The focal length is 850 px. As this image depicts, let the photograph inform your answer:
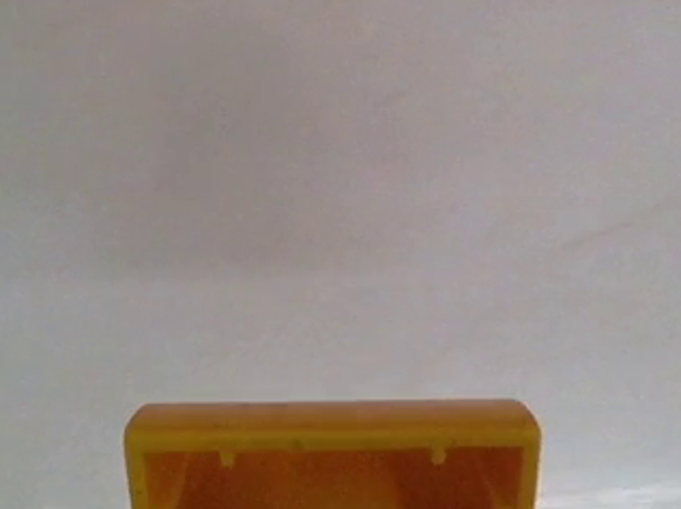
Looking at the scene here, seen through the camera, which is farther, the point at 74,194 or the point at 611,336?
the point at 611,336

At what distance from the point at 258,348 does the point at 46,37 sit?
7.0cm

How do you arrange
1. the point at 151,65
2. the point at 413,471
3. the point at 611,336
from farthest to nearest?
the point at 611,336 > the point at 151,65 > the point at 413,471

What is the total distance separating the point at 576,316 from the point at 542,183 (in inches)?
1.13

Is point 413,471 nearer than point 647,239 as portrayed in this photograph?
Yes

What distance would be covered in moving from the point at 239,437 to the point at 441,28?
11.3 cm

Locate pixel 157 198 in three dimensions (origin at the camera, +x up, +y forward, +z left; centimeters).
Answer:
(1.0, 15.7, 3.4)

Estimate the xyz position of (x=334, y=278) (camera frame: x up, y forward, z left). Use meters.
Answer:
(-0.005, 0.164, 0.001)

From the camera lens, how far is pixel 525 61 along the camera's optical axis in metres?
0.16

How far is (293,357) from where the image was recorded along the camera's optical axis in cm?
16.6

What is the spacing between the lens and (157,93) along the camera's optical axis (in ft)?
0.50

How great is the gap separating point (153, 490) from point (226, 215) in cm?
9.8

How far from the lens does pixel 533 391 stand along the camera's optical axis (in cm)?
17.5

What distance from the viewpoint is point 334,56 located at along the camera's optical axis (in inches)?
6.15

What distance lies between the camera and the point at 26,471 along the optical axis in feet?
0.54

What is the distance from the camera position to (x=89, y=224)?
156 mm

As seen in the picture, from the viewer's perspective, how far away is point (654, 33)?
0.16 meters

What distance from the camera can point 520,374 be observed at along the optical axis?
17.4 centimetres

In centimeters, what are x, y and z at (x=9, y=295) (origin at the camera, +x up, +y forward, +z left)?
(-0.8, 15.6, 6.2)

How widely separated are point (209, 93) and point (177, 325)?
4.4 centimetres

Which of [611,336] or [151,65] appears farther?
[611,336]

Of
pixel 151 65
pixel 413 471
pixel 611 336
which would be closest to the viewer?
pixel 413 471

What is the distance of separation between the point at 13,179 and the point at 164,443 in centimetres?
10.4
